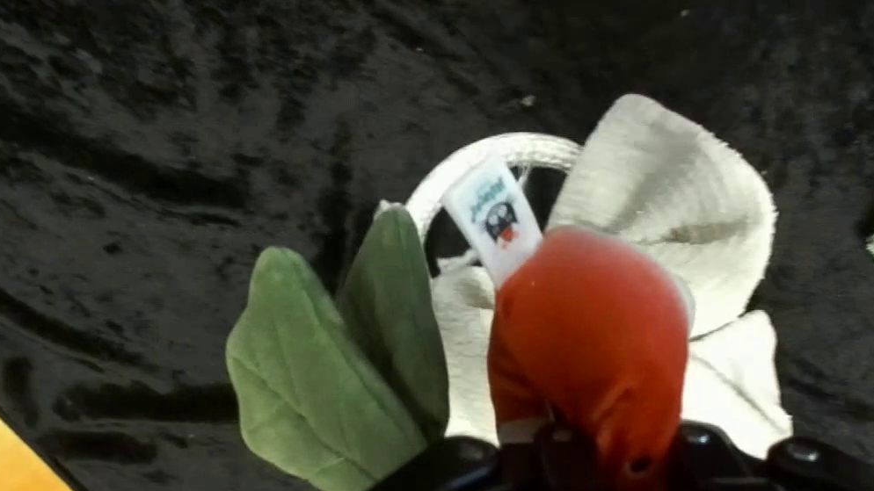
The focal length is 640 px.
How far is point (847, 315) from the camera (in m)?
0.306
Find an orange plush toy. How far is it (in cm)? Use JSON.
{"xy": [591, 326], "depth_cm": 13.3}
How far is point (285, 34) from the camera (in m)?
0.271
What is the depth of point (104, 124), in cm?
28.7
